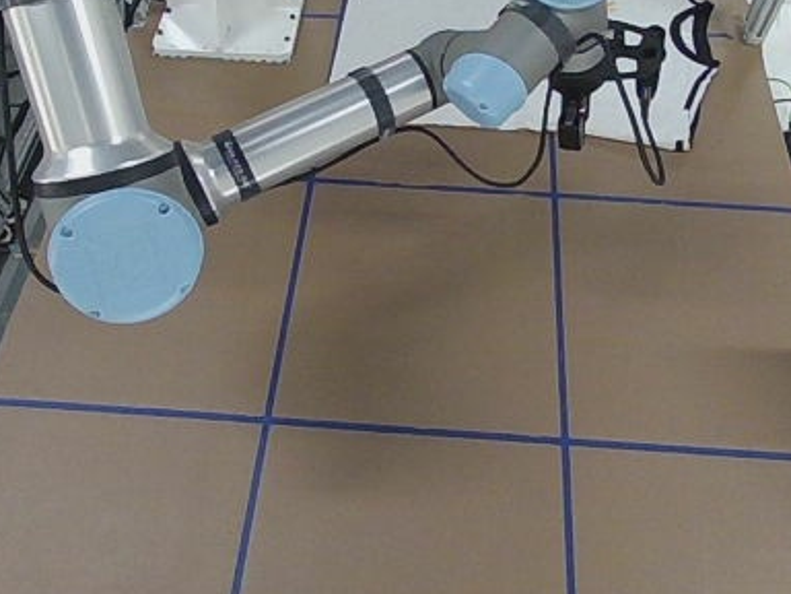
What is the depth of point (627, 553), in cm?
92.9
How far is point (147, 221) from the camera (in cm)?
60.1
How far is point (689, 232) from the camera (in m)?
1.196
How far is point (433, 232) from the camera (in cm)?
119.7
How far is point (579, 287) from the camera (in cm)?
114.1
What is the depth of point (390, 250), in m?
1.178
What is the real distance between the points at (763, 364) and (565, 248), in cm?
32.0
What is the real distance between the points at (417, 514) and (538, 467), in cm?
16.8
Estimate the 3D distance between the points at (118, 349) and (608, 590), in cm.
72.3
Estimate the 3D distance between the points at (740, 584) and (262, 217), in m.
0.826
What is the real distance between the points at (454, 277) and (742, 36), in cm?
76.0
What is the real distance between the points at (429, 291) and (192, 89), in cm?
59.2
